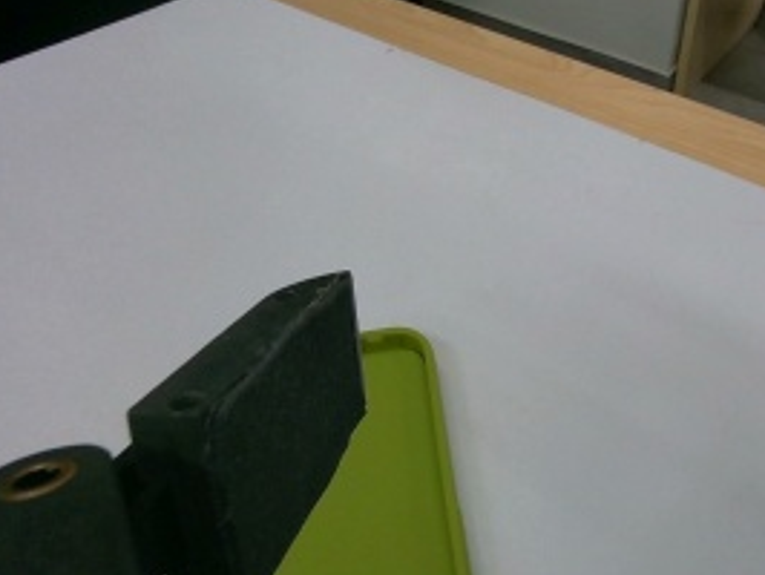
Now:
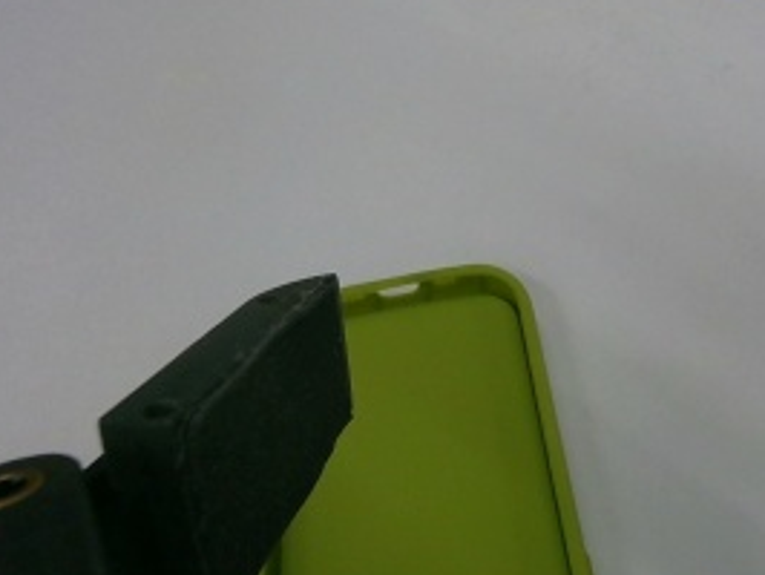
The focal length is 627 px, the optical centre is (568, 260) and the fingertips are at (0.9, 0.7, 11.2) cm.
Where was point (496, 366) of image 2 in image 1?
[407, 397]
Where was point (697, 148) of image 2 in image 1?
[563, 245]
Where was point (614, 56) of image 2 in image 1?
[509, 181]
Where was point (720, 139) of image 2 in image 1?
[580, 239]
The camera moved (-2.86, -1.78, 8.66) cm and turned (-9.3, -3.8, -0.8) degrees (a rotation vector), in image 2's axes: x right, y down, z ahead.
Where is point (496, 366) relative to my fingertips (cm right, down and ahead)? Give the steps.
Match in image 1: (407, 397)
Lens distortion: small
With the camera's turn undone = (407, 397) rotated by (9.3, 3.8, 0.8) degrees = (453, 290)
Shift in y = 290 - 366 = -76 px
Pixels from centre = 290 - 260 = 30 px
Depth = (focal length * move down - pixels from centre * move ahead) / shift = (627 * (-1.78) - 30 * 8.66) / (-76) = (-1116.06 - 259.8) / (-76) = -1375.86 / (-76) = 18.1 cm
Right of the camera = (x - centre x) * depth / focal length = (496 - 568) * 18.1 / 627 = -2.1 cm
Down from the camera = (y - centre y) * depth / focal length = (366 - 260) * 18.1 / 627 = 3.1 cm
Offset = (right, down, depth) - fingertips = (-2.1, 3.1, 18.1) - (0.9, 0.7, 11.2) = (-3.0, 2.4, 6.9) cm
Between the fingers? no
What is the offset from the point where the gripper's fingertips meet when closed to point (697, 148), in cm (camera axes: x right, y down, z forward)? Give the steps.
Match in image 1: (563, 245)
Lens distortion: small
With the camera's turn undone = (563, 245) rotated by (9.3, 3.8, 0.8) degrees = (606, 142)
Shift in x = 606 - 697 = -91 px
Pixels from centre = 606 - 568 = 38 px
Depth = (focal length * move right - pixels from centre * move ahead) / shift = (627 * (-2.86) - 38 * 8.66) / (-91) = (-1793.22 - 329.08) / (-91) = -2122.3 / (-91) = 23.3 cm
Right of the camera = (x - centre x) * depth / focal length = (697 - 568) * 23.3 / 627 = 4.8 cm
Down from the camera = (y - centre y) * depth / focal length = (148 - 260) * 23.3 / 627 = -4.2 cm
Offset = (right, down, depth) - fingertips = (4.8, -4.2, 23.3) - (0.9, 0.7, 11.2) = (3.9, -4.9, 12.1) cm
Between the fingers? no
